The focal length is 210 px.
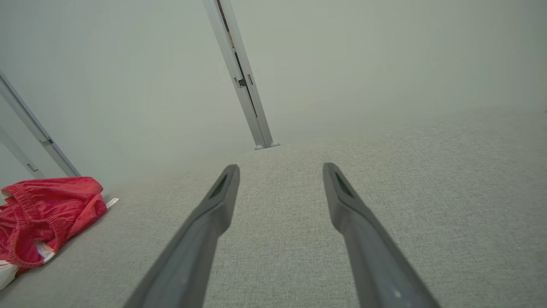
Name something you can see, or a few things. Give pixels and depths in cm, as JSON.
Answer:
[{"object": "garment", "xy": [38, 218], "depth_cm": 35.4}]

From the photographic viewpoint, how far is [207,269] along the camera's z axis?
0.225 ft

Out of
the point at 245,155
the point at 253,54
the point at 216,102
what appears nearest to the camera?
the point at 245,155

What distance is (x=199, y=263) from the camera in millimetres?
64

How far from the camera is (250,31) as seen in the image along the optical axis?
63.6cm

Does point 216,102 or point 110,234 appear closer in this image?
point 110,234

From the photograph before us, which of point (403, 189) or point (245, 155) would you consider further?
point (245, 155)

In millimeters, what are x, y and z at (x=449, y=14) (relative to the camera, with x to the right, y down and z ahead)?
(481, -381, 547)

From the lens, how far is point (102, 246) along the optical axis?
33.3 cm

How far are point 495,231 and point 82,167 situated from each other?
56.35 inches

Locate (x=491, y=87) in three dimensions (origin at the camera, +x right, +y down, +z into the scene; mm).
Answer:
(670, -203, 617)

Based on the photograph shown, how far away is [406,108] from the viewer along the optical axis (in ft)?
2.245

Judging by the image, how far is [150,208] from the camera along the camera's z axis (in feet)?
1.272

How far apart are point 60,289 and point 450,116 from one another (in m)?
0.711

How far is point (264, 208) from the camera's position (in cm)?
30.0

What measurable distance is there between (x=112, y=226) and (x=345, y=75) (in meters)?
0.706

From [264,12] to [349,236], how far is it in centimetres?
69.3

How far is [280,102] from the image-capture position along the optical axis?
0.731 m
